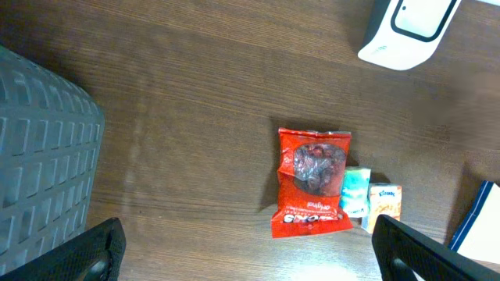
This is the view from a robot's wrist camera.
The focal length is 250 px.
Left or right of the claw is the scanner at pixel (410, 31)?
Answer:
Right.
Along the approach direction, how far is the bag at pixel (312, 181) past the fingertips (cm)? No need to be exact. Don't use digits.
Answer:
Twenty-four centimetres.
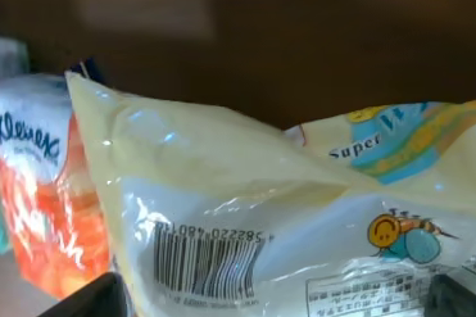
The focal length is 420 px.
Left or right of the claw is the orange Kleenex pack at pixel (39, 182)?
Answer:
Left.
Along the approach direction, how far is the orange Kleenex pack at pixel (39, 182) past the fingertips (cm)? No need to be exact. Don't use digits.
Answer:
Four centimetres.
